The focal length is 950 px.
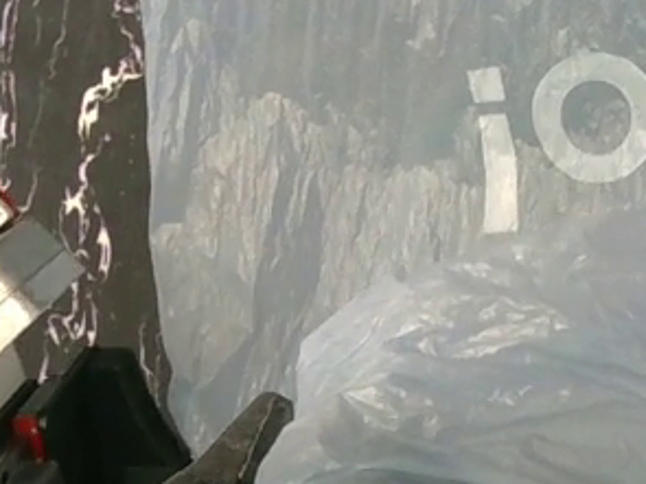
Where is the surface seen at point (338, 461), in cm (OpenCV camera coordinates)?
(0.2, 2.7, 11.5)

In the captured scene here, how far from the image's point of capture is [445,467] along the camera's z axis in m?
0.11

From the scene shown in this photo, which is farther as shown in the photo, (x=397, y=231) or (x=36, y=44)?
(x=36, y=44)

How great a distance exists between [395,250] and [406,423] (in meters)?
0.23

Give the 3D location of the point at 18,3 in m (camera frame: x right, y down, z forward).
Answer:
(-0.175, -0.137, 0.565)

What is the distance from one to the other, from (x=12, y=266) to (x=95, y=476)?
9.1 cm

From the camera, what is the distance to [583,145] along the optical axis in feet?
1.01

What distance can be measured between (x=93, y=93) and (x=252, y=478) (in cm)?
42.6

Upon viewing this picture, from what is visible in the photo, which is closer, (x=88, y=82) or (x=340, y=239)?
(x=340, y=239)

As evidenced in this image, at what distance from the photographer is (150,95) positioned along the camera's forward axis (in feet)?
1.53

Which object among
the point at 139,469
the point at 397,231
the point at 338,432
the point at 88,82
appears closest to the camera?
the point at 338,432

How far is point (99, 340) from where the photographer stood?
511 mm

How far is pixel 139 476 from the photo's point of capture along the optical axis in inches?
12.84

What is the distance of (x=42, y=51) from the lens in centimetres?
54.8

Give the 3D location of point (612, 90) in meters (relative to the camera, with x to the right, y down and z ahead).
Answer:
(0.093, -0.048, 0.302)

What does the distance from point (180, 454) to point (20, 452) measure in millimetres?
73

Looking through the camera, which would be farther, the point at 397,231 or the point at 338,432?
the point at 397,231

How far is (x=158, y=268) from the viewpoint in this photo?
46.3 cm

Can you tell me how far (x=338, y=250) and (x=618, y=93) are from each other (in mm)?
125

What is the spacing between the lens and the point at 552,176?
0.32 m

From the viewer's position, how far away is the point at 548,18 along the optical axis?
319mm

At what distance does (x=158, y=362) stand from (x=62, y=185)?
0.13 meters

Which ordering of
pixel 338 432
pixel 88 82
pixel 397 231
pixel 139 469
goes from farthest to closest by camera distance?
pixel 88 82 > pixel 397 231 > pixel 139 469 > pixel 338 432
